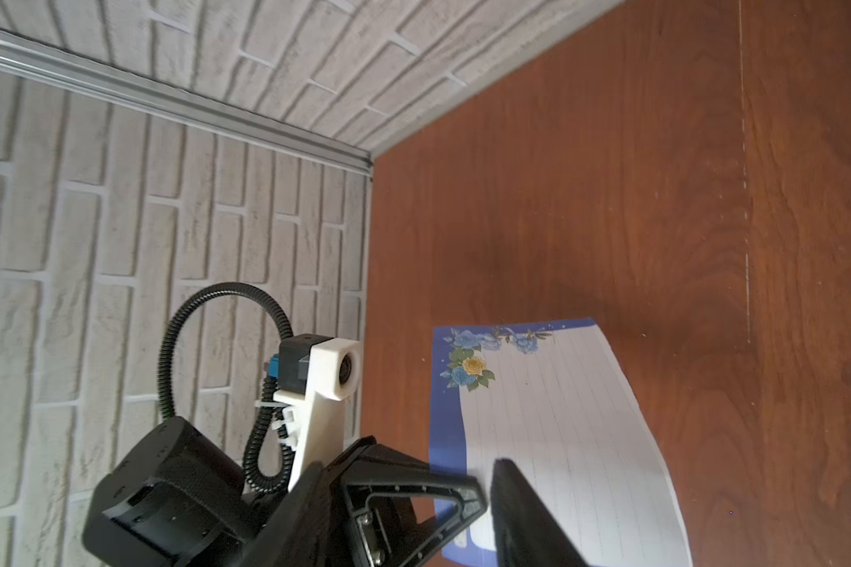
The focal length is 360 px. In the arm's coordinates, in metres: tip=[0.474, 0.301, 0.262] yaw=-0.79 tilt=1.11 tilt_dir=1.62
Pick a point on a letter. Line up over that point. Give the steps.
Letter: at (558, 433)
Spot straight below the gripper: (728, 394)
Gap right in the image ≈ -0.047 m
Gap up in the image ≈ -0.016 m
Image right, in the arm's axes = (cos(yaw), sin(yaw)) = (cos(-0.79), sin(-0.79)) = (0.704, -0.710)
Image up, in the arm's axes = (-sin(yaw), cos(yaw)) = (0.710, 0.704)
Move = gap right × image right + gap up × image up = -0.047 × (0.704, -0.710) + (-0.016) × (0.710, 0.704) = (-0.044, 0.022) m
Target = tip + move = (0.474, 0.301) + (-0.044, 0.022) = (0.430, 0.323) m
Distance to move = √((-0.044)² + 0.022²) = 0.049 m
Lined up to begin with (within 0.02 m)? 0.049 ≥ 0.02, so no
